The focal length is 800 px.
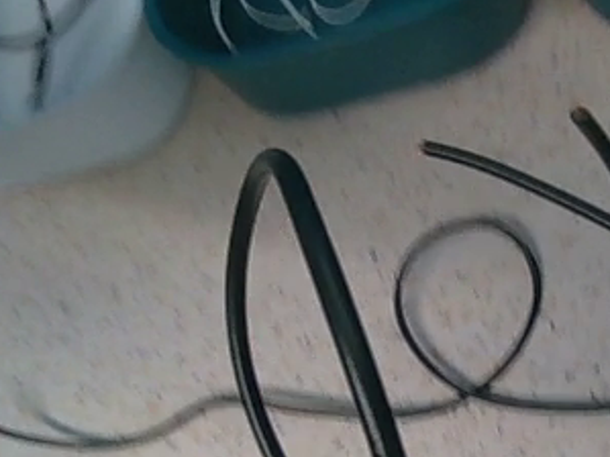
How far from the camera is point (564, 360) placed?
287mm

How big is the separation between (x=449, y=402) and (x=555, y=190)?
0.096 m

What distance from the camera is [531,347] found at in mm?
294

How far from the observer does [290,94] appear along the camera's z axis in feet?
1.151

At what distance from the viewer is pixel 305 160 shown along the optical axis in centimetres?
37.2

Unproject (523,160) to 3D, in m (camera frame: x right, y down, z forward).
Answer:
(0.091, -0.029, 0.328)

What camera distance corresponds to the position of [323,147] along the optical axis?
371 mm

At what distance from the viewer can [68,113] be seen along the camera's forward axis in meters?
0.356

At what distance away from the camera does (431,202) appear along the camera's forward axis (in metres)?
0.337

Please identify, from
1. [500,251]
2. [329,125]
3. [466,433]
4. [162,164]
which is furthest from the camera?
[162,164]

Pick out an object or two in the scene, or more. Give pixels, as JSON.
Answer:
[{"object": "loose black cable", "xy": [537, 292]}]

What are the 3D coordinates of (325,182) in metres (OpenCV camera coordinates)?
(0.010, -0.020, 0.363)

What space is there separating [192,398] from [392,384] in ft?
0.294

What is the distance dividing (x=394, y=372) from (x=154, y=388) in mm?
110

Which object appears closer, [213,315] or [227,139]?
[213,315]

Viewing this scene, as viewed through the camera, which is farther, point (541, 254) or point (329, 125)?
point (329, 125)

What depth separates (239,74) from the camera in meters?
0.331

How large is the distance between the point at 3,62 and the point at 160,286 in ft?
0.608
